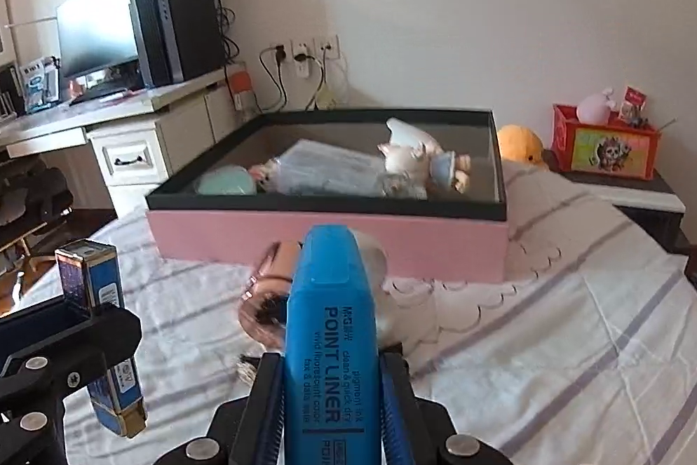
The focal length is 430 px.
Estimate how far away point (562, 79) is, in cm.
119.2
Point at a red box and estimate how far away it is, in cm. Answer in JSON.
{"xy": [622, 151], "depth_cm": 105.4}
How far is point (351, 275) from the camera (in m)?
0.129
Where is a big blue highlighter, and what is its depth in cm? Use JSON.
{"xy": [329, 328], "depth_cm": 11.7}
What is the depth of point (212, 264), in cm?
34.1
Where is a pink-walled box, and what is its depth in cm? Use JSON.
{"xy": [454, 236], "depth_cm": 27.1}
